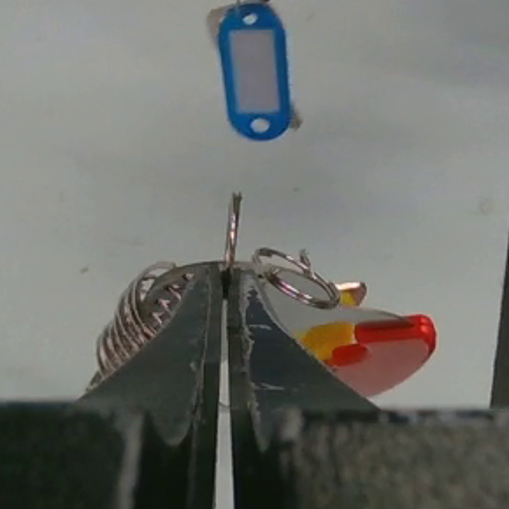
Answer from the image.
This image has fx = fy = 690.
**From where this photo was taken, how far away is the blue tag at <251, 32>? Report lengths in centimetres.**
The camera is 21.8cm from the blue tag at <251, 32>.

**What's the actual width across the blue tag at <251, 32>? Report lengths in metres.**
0.021m wide.

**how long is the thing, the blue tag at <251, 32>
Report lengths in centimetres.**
I make the blue tag at <251, 32> about 4.7cm.

